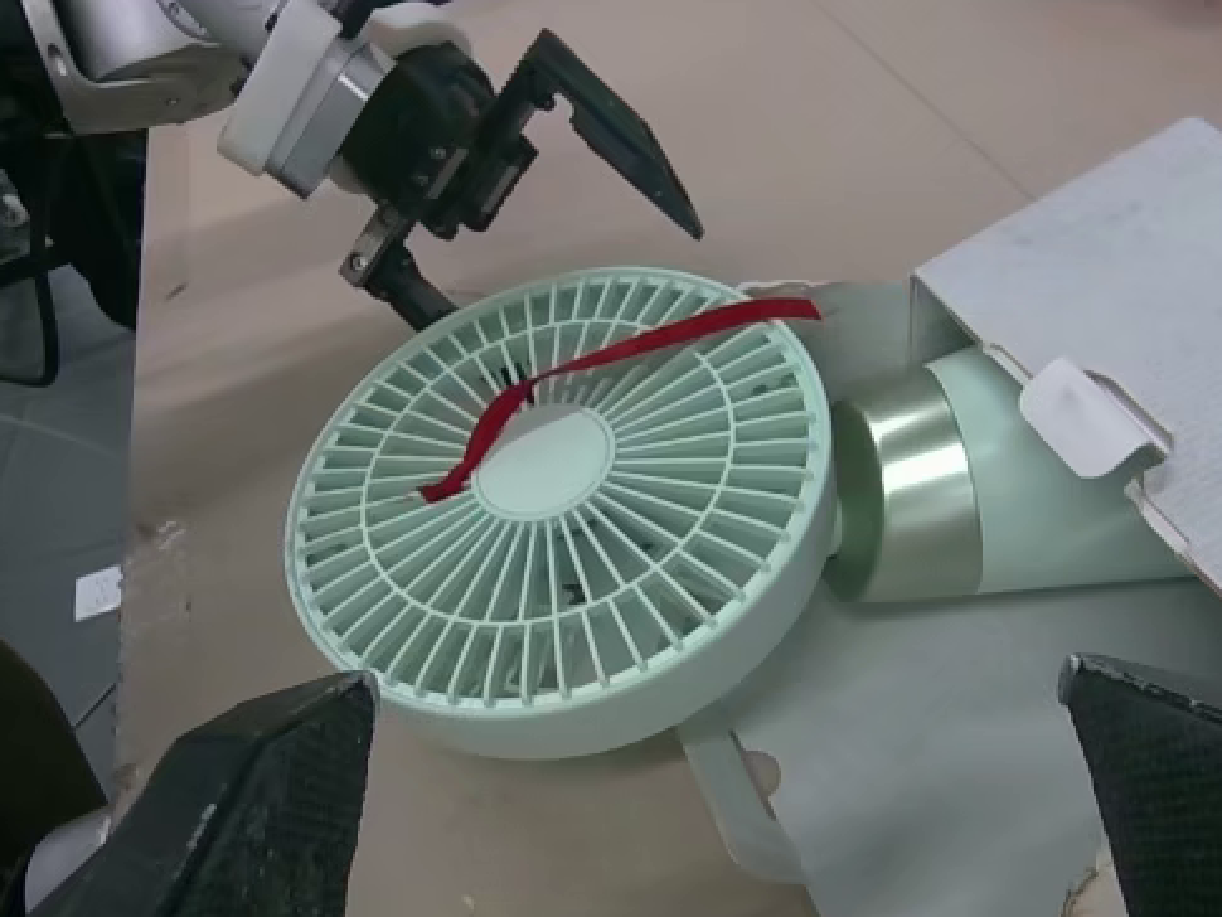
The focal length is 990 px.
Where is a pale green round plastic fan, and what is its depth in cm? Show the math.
Position in the image: (631, 550)
Endpoints: (290, 586), (830, 451)
Size in pixels = sqrt((830 - 290)**2 + (586 - 451)**2) = 557 px
Real size ~ 13.9 cm
Depth = focal length * real size / size in pixels = 990 * 13.9 / 557 = 24.7 cm
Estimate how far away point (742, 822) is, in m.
0.262
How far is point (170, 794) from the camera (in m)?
0.069
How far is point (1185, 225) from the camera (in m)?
0.242
